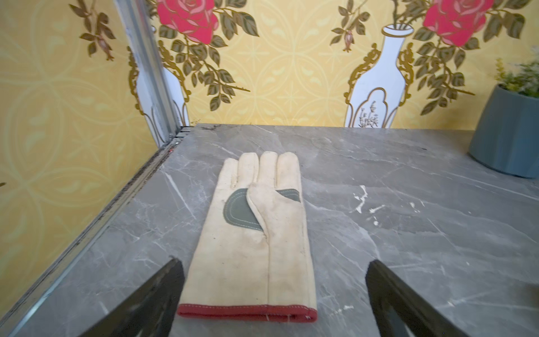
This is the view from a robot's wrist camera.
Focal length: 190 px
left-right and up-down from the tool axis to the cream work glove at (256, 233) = 18mm to the left; 88mm down
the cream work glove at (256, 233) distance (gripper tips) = 140mm
